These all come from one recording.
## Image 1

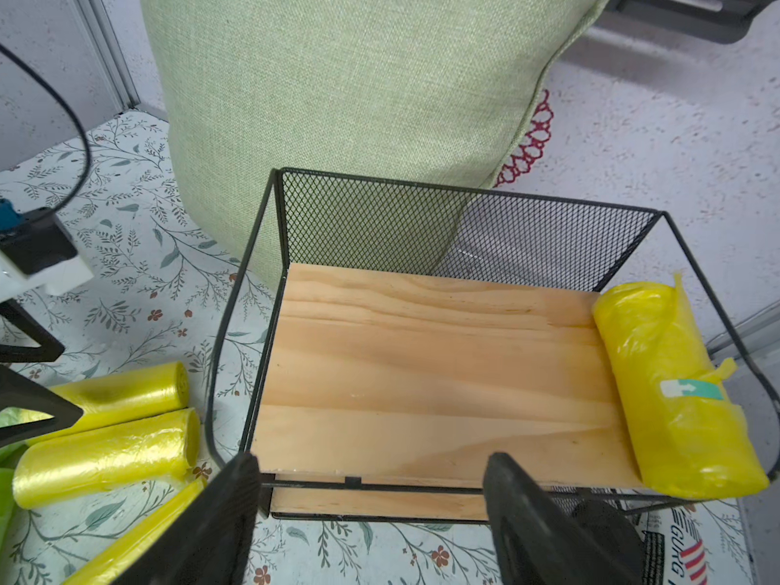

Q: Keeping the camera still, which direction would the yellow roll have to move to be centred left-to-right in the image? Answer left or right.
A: left
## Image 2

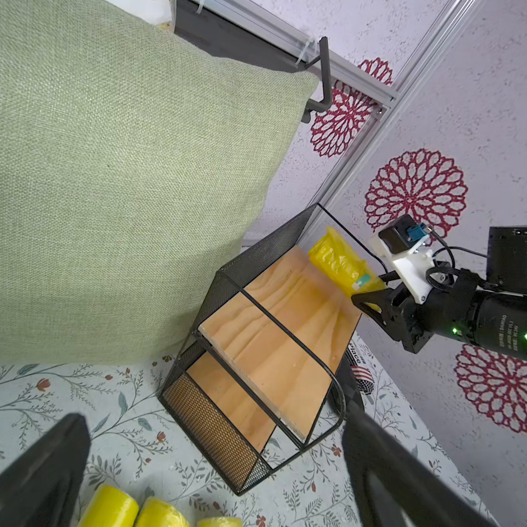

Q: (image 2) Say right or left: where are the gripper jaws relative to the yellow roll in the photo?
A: right
